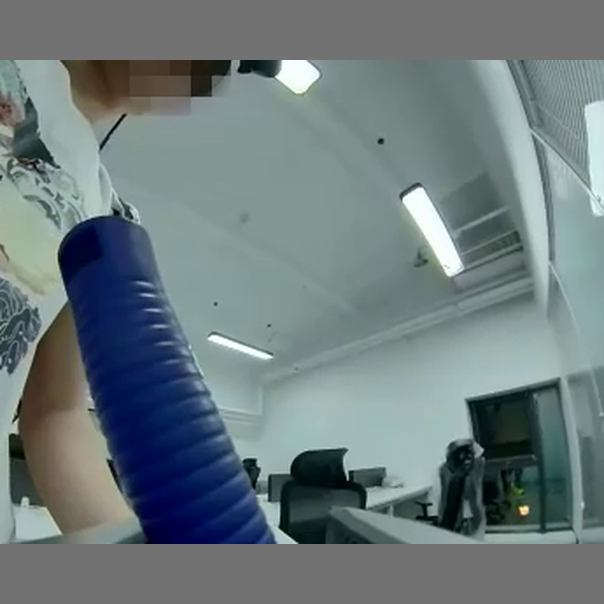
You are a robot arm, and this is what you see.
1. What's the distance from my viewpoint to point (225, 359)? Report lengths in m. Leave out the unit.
4.76
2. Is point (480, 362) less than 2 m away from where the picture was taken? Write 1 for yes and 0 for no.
0
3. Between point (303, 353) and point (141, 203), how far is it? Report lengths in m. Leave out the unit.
3.46
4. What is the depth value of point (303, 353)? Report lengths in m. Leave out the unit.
4.76
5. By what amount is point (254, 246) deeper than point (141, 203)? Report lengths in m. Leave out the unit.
0.59
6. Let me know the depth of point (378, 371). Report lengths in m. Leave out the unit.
4.05
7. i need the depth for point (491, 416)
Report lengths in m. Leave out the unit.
2.78
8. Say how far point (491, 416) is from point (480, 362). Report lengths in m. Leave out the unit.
0.70
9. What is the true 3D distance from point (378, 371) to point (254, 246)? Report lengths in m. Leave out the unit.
2.62
